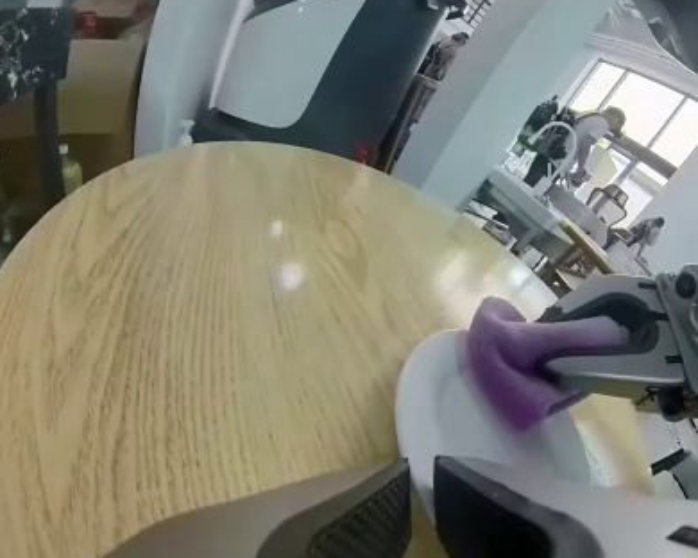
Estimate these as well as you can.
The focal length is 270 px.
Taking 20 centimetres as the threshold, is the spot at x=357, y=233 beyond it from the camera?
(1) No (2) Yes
2
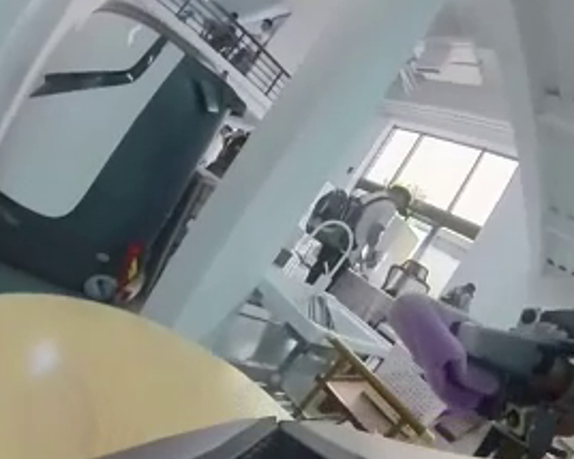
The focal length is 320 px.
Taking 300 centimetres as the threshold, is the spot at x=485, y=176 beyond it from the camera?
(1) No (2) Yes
2
